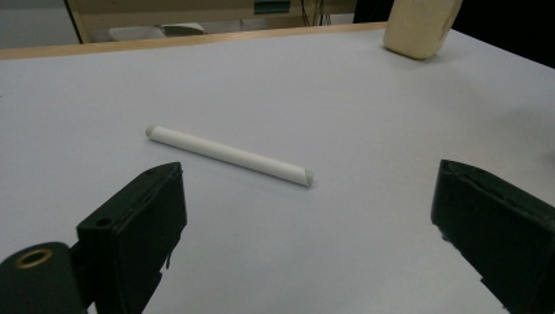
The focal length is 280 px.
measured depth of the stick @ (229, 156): 9.0 inches.
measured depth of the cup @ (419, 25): 16.1 inches.
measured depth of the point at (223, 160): 9.1 inches.
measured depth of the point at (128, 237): 2.5 inches.
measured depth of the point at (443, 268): 7.0 inches.
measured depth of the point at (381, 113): 12.4 inches.
